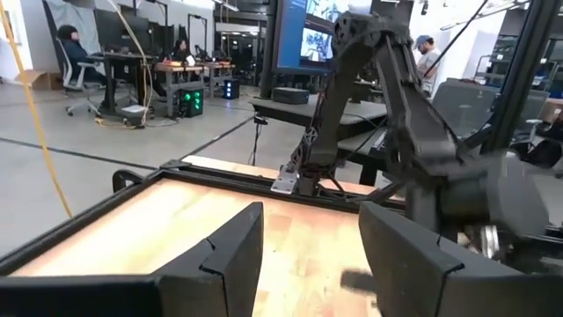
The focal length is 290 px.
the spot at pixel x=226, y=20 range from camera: 5.33 m
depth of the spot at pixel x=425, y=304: 0.06 m
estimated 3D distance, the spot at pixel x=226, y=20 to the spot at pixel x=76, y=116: 3.04 m
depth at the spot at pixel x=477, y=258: 0.06 m
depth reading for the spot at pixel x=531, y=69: 0.48 m
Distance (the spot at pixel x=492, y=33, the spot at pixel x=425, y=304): 5.00 m
